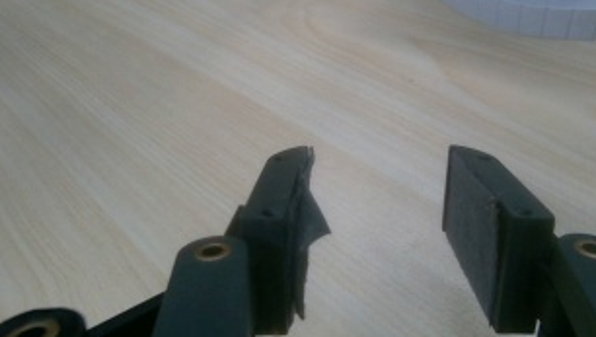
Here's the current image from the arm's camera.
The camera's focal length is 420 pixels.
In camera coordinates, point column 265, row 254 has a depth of 7cm.
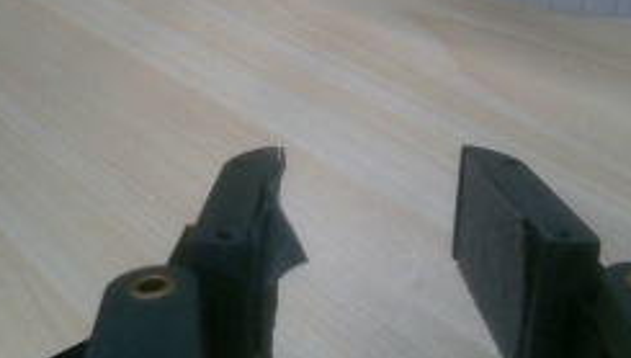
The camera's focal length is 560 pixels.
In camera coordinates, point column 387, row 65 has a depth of 19cm.
